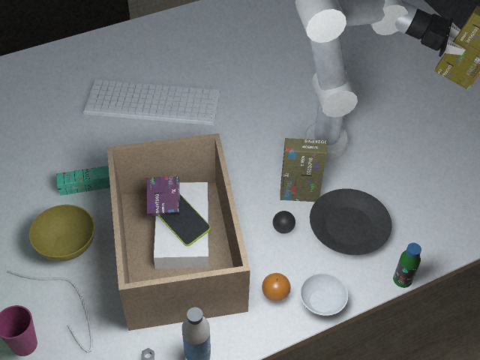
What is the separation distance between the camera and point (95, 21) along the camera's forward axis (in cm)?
289.3

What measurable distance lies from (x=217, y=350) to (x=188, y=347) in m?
0.104

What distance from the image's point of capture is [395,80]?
6.476 feet

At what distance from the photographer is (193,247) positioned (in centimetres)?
153.5

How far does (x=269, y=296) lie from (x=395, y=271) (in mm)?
292

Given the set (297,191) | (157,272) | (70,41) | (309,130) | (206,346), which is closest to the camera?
(206,346)

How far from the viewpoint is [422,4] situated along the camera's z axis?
2206 millimetres

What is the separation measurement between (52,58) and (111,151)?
604 millimetres

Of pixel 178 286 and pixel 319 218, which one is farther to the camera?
pixel 319 218

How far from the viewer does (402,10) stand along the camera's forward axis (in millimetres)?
1587

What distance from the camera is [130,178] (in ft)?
5.395

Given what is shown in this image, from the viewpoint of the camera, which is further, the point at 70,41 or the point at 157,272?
the point at 70,41

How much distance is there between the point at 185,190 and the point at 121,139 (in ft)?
0.930

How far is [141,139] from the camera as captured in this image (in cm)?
181.1

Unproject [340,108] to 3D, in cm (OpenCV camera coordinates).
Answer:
(24.2, -17.2, 164.2)

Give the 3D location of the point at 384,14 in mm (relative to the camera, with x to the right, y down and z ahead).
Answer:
(334, -383, 1585)

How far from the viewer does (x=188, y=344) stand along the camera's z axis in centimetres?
133.8
